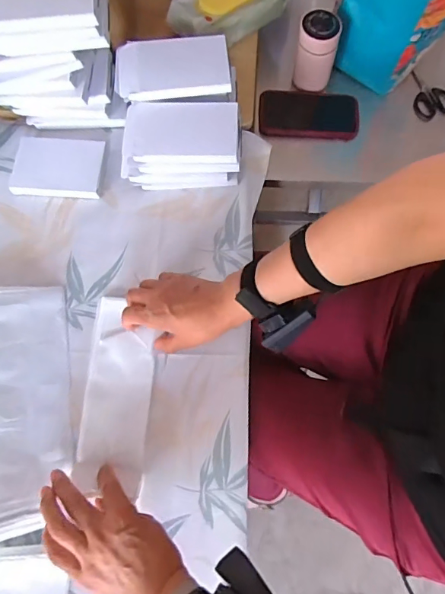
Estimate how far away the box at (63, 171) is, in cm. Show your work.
Edge pixels: (13, 164), (102, 170)
Actual span ~ 13.2 cm
Span in pixels = sqrt((102 - 13)**2 + (170 - 164)**2) = 89 px
Focal length ~ 430 px
Distance from the camera = focal length * actual span / span in pixels = 430 * 13.2 / 89 = 63.8 cm
